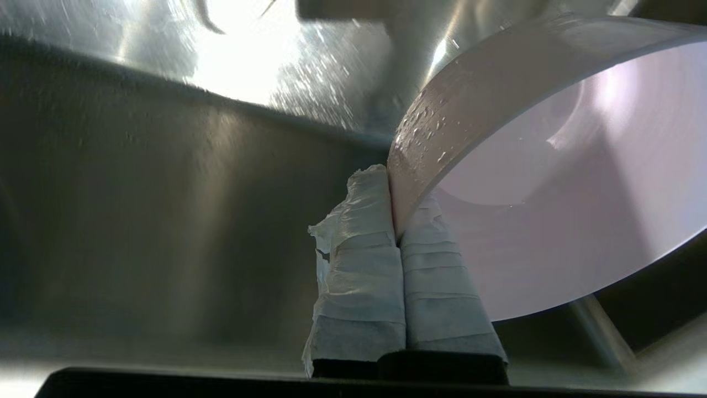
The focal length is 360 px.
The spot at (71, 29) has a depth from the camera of 0.25 m.
